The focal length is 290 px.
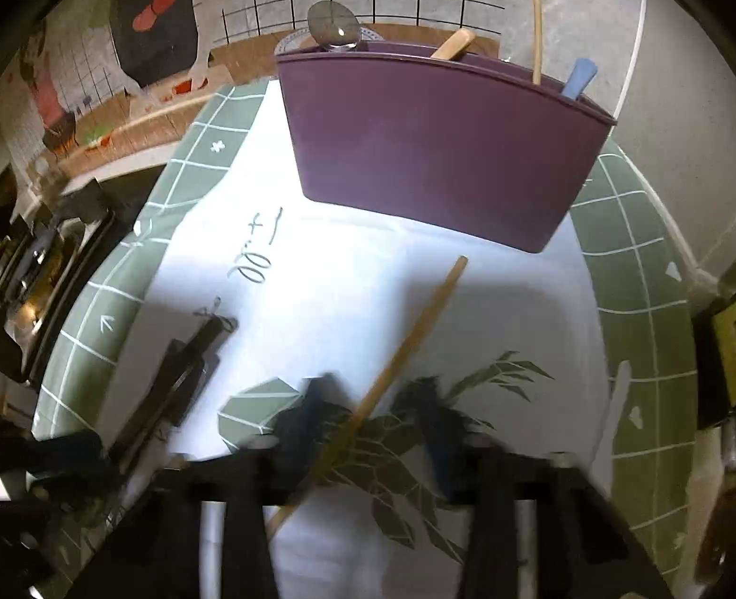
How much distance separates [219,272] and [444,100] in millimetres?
159

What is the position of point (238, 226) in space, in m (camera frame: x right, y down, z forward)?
(-0.090, -0.052, 0.184)

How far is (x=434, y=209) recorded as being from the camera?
17.1 centimetres

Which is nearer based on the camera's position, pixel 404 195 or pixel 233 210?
pixel 404 195

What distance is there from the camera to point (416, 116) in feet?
0.407

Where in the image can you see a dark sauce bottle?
(728,349)

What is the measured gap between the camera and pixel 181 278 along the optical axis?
16.2 centimetres

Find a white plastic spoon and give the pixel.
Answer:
[614,415]

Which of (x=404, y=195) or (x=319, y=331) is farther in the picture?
(x=404, y=195)

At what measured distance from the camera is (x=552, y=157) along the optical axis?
113 mm

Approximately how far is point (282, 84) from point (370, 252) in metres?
0.115

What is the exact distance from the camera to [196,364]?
12.6 cm

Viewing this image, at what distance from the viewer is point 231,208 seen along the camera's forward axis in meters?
0.194

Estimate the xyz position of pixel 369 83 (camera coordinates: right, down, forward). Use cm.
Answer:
(0.1, -10.7, 11.5)

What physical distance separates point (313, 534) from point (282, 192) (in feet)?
0.701

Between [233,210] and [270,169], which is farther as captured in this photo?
[270,169]

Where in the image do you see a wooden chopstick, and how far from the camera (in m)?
(392, 363), 0.133 m

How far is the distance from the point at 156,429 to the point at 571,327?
23.8cm

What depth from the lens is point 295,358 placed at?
13.6 cm

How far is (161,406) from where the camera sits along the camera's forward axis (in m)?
0.114
